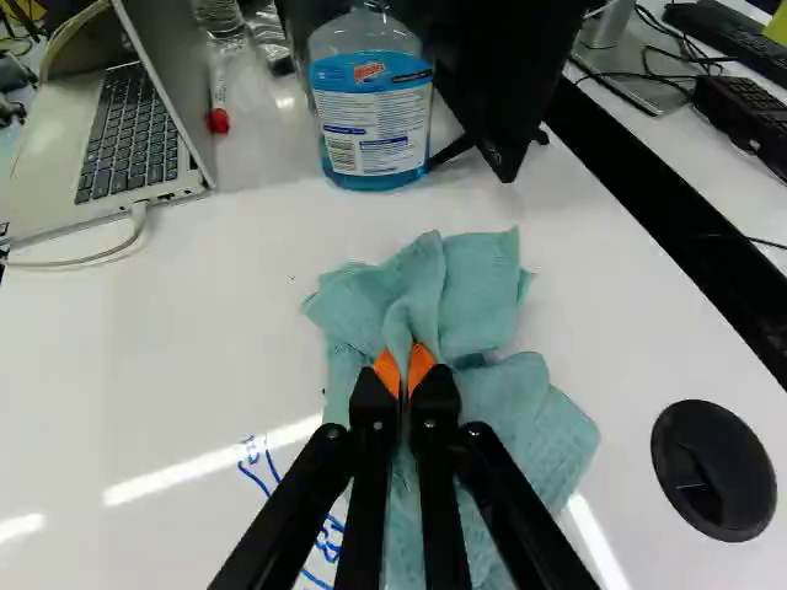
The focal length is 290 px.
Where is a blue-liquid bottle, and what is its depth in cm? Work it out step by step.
Location: (370, 73)
Opposite edges: (316, 104), (430, 86)
Apparent size = √((430 − 316)² + (104 − 86)²) = 115 px
True size ≈ 9.2 cm
Depth = focal length × true size / apparent size = 290 × 9.2 / 115 = 23.2 cm
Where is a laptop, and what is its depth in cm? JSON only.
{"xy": [113, 138], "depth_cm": 32.3}
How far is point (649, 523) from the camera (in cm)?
18.0
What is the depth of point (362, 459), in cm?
11.3
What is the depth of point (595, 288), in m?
0.258
